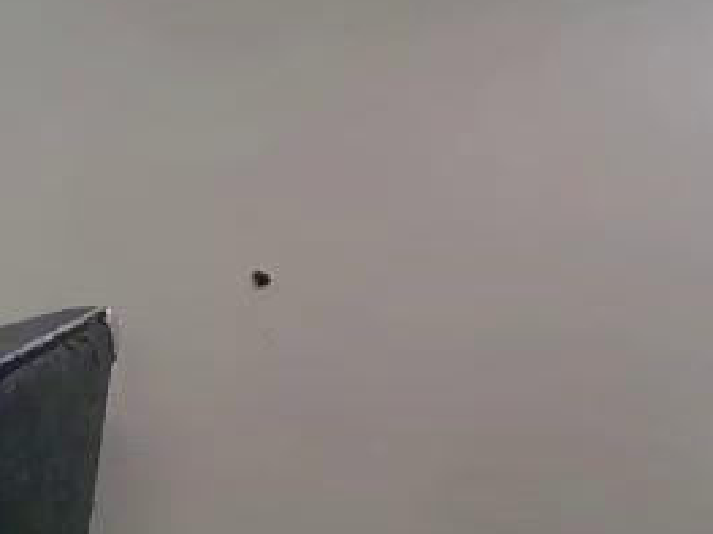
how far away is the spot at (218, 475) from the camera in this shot 0.106 m.
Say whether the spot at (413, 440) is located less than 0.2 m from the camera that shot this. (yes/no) Yes.
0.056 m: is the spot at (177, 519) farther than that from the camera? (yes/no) Yes.
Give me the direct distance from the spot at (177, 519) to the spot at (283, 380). 0.020 m.
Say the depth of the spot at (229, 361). 0.115 m.
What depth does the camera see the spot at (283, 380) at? 0.114 m.
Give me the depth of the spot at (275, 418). 0.111 m.
